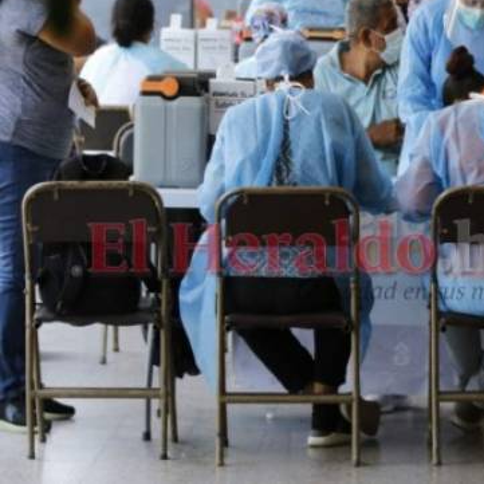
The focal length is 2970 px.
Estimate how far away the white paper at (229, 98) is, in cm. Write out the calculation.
Edges: (215, 78), (215, 135)
Physical size: about 15.7 cm
Apparent size = 135 - 78 = 57 px
Depth = focal length * physical size / apparent size = 2970 * 15.7 / 57 = 818.1 cm
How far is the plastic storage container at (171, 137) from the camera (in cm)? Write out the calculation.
Edges: (173, 73), (169, 188)
Physical size: about 31.2 cm
Apparent size = sqrt((173 - 169)^2 + (188 - 73)^2) = 115 px
Depth = focal length * physical size / apparent size = 2970 * 31.2 / 115 = 805.8 cm
